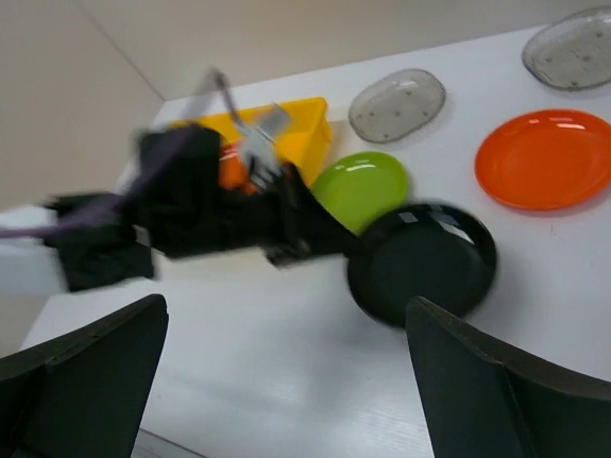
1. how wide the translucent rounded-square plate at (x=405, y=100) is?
Something like 14.5 cm.
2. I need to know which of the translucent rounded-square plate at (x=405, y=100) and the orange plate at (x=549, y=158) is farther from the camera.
The translucent rounded-square plate is farther.
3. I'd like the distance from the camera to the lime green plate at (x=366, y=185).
Looks like 60.0 cm.
